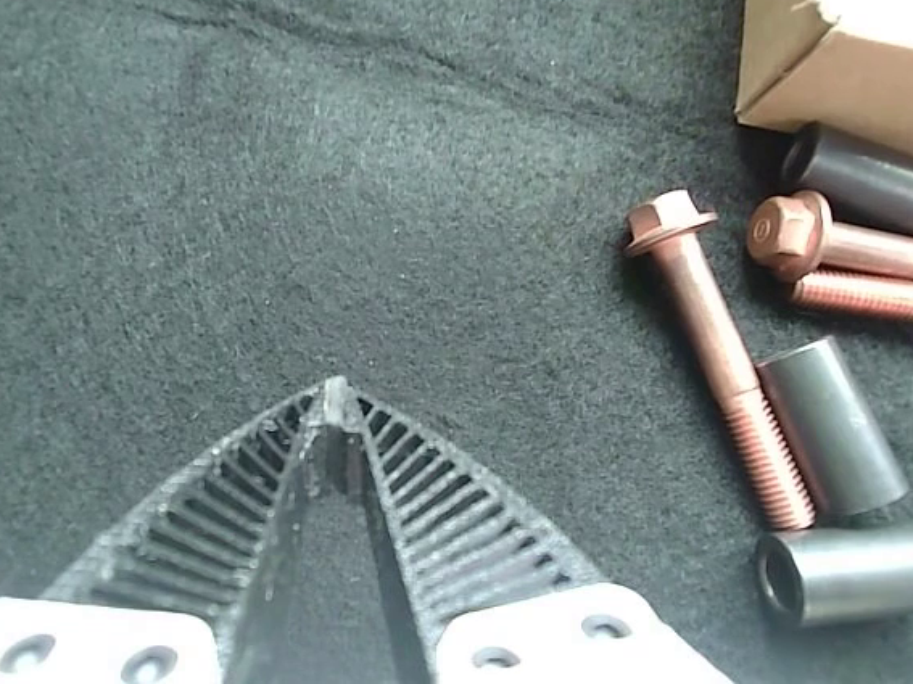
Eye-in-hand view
How long is the dark sleeve, as best you can tell (cm)?
Answer:
3.5cm
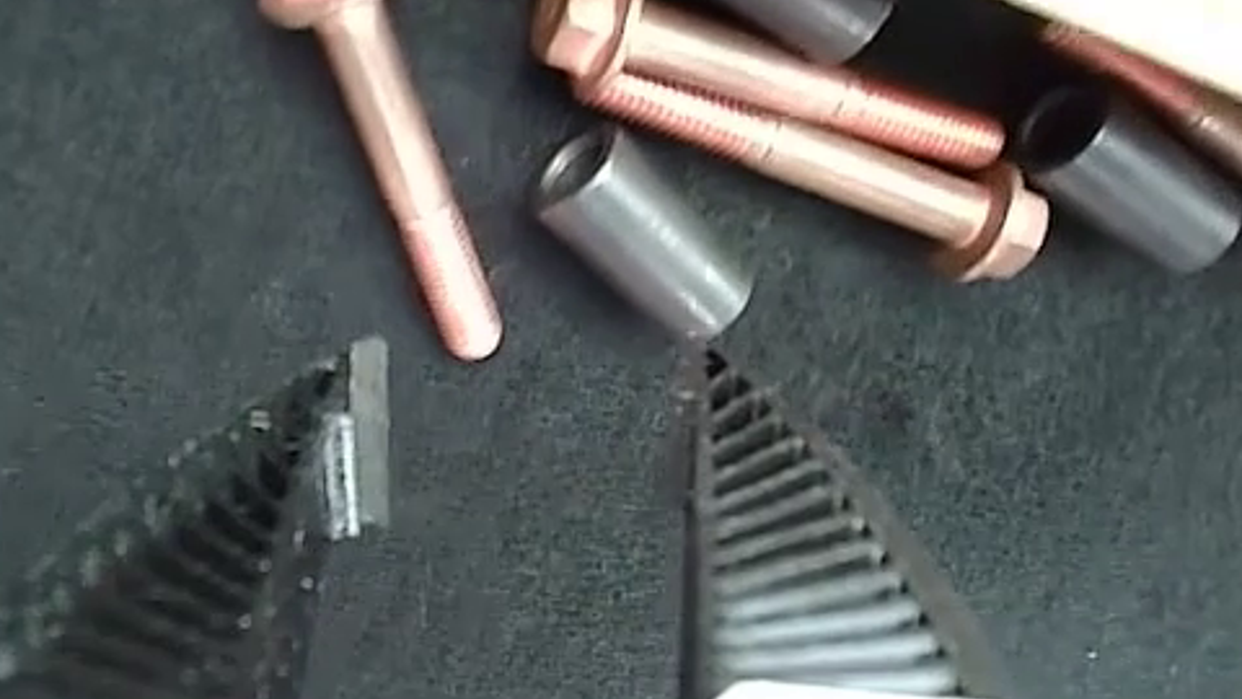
How long is the sleeve, as best you can tell (cm)?
Answer:
3.7cm
